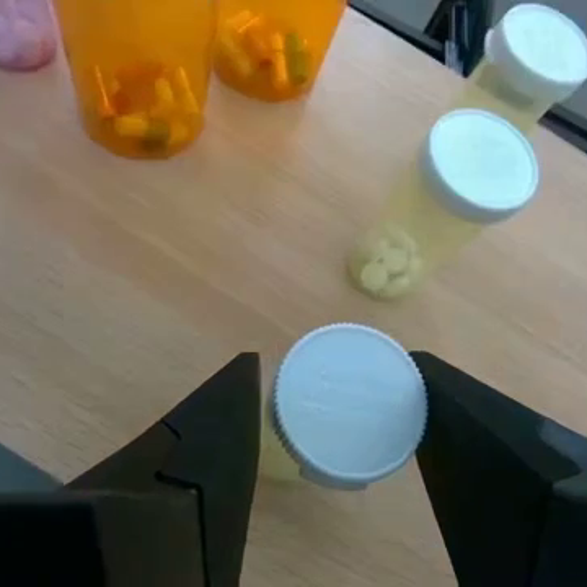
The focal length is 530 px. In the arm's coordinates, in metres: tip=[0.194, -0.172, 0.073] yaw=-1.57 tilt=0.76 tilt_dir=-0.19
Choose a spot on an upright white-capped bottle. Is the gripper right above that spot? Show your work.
Upright white-capped bottle: at (346, 401)
Going straight down, the gripper lands at: (349, 384)
Error right in the image ≈ -0.005 m
Error up in the image ≈ -0.006 m
Image right, in the arm's axes = (cos(yaw), sin(yaw)) = (cos(-1.57), sin(-1.57)) = (0.001, -1.000)
Image up, in the arm's axes = (-sin(yaw), cos(yaw)) = (1.000, 0.001)
Move = error right * image right + error up * image up = -0.005 * (0.001, -1.000) + (-0.006) * (1.000, 0.001) = (-0.006, 0.005) m
Target = tip + move = (0.194, -0.172) + (-0.006, 0.005) = (0.188, -0.167) m
Length of the move = sqrt((-0.006)^2 + 0.005^2) = 0.008 m
Lined up (within 0.02 m)? 0.008 < 0.02, so yes
